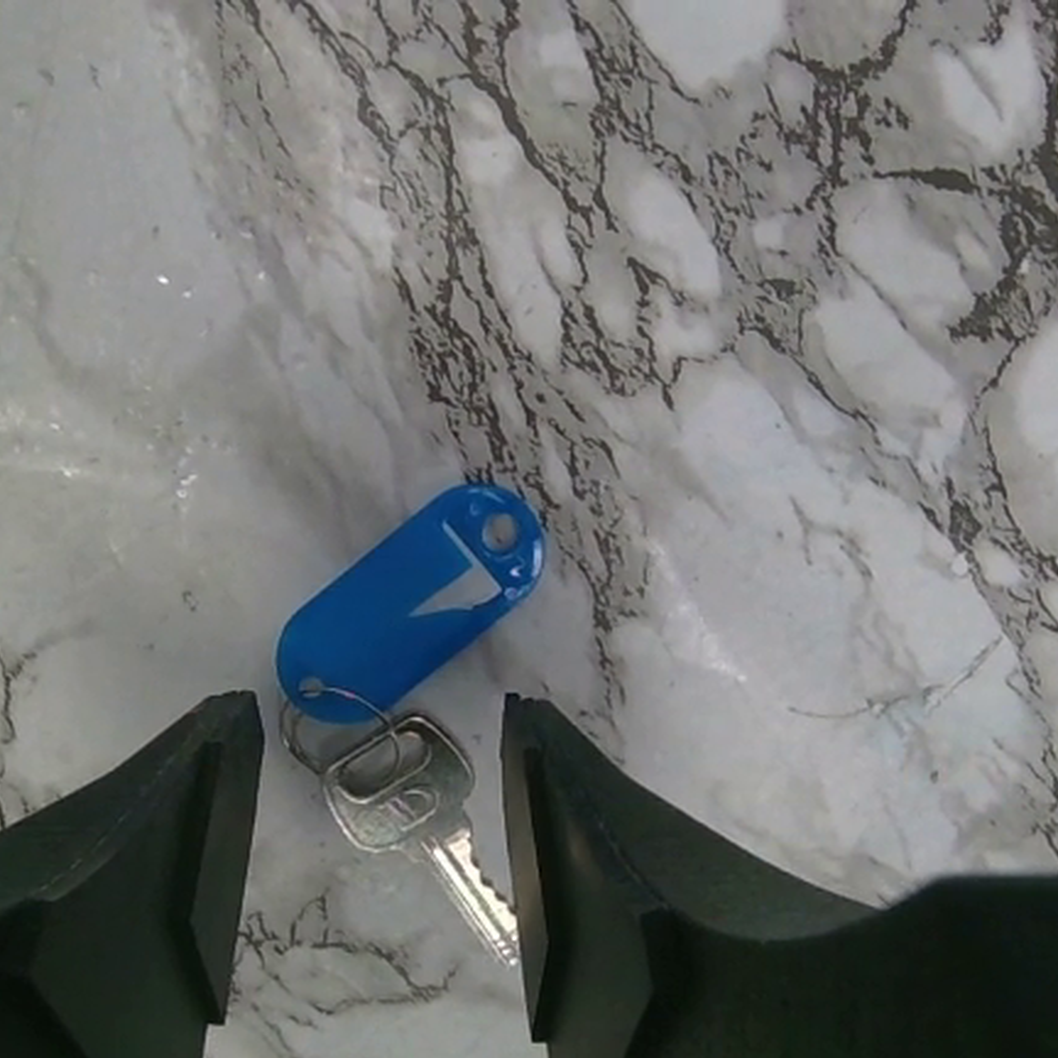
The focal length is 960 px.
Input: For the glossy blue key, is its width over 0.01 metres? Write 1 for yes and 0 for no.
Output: 1
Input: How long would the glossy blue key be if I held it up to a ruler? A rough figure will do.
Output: 0.05 metres
